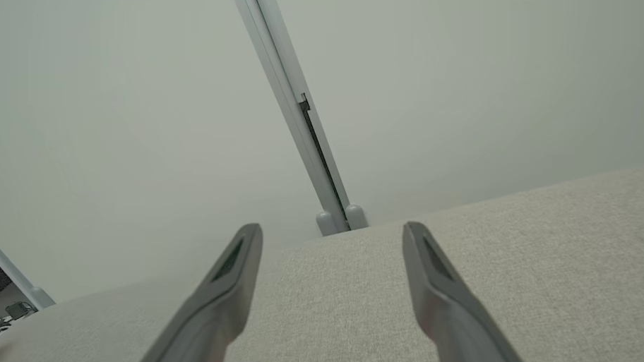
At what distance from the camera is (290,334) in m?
0.308

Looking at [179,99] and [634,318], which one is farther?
[179,99]

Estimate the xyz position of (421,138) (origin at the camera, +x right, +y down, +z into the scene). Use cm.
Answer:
(19.6, -8.4, 68.9)

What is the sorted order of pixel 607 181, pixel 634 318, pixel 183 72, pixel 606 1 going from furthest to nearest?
pixel 183 72 → pixel 606 1 → pixel 607 181 → pixel 634 318

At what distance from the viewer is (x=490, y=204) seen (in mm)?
404

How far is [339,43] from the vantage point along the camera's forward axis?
0.634 metres

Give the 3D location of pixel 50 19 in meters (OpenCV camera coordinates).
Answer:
(-0.546, -0.325, 0.677)

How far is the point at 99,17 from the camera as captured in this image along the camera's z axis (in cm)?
66.5

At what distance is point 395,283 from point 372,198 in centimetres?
44.7

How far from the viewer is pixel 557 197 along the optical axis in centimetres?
37.1

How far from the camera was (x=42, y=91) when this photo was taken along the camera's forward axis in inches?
29.33

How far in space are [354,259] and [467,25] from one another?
1.517 feet

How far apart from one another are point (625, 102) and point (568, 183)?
14.13 inches

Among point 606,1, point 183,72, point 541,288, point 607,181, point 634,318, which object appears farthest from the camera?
point 183,72

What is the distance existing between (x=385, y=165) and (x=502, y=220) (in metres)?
0.375

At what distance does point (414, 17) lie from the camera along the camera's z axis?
1.955 ft

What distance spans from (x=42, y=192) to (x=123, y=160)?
10.61 inches

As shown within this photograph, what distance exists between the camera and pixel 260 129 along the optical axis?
0.728 m

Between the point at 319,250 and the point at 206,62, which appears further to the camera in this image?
the point at 206,62

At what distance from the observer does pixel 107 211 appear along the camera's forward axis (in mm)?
870

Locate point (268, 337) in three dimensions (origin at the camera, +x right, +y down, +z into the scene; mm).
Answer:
(-48, 140, 314)

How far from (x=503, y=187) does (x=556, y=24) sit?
0.311 metres

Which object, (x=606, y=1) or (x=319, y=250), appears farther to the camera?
(x=606, y=1)
